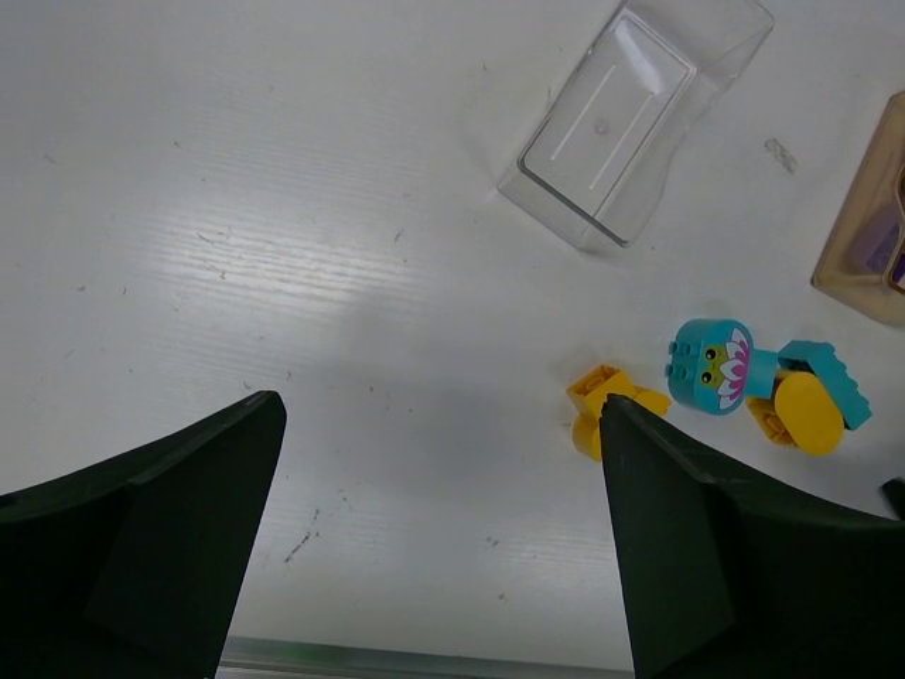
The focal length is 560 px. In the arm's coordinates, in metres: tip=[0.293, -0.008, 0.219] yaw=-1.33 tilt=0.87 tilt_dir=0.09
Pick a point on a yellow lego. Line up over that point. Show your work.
Yellow lego: pixel (802, 418)
Going straight down, the gripper lands at: (387, 361)
Error right in the image ≈ 0.276 m
Error up in the image ≈ -0.037 m
Image right, in the arm's axes = (cos(yaw), sin(yaw)) = (cos(-1.33), sin(-1.33)) = (0.238, -0.971)
Image up, in the arm's axes = (-sin(yaw), cos(yaw)) = (0.971, 0.238)
Move = error right · image right + error up · image up = 0.276 · (0.238, -0.971) + (-0.037) · (0.971, 0.238) = (0.030, -0.277) m
Goal = tip + move = (0.293, -0.008) + (0.030, -0.277) = (0.323, -0.285) m
Length of the move = √(0.030² + (-0.277)²) = 0.279 m
Lined up before moving (within 0.02 m)? 0.279 ≥ 0.02, so no
